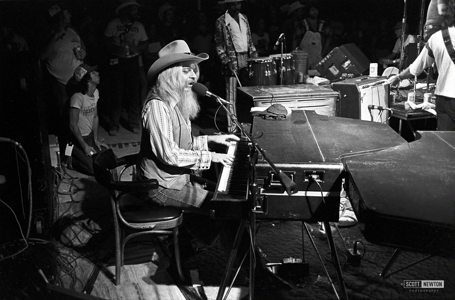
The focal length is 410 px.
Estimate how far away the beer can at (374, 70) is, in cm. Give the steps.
Opposite edges: (373, 63), (373, 77)
Physical size across the view ≈ 17.6 cm
Size in the image = 77 - 63 = 14 px
Distance from the camera = focal length · physical size / size in the image = 410 · 17.6 / 14 = 515.4 cm
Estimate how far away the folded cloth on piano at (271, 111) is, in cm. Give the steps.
Opposite edges: (251, 111), (291, 111)
Physical size across the view ≈ 32.2 cm
Size in the image = 291 - 251 = 40 px
Distance from the camera = focal length · physical size / size in the image = 410 · 32.2 / 40 = 330.1 cm
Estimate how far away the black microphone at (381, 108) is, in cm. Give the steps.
Opposite edges: (367, 106), (392, 109)
Physical size across the view ≈ 27.0 cm
Size in the image = √((392 - 367)² + (109 - 106)²) = 25 px
Distance from the camera = focal length · physical size / size in the image = 410 · 27.0 / 25 = 442.8 cm
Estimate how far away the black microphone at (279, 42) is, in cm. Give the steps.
Opposite edges: (281, 33), (281, 49)
Physical size across the view ≈ 23.1 cm
Size in the image = 49 - 33 = 16 px
Distance from the camera = focal length · physical size / size in the image = 410 · 23.1 / 16 = 591.9 cm
